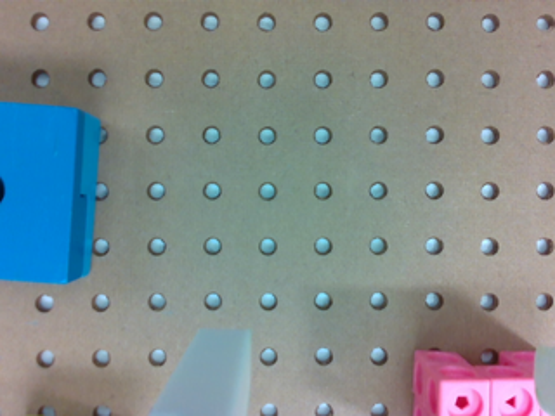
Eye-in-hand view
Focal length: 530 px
Q1. Give a pixel on a pink brick, and its distance along the optical axis in inches.
A1. 472,385, 8.1 inches

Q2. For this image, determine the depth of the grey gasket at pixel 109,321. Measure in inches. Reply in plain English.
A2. I can't tell, because I don't see any grey gasket.

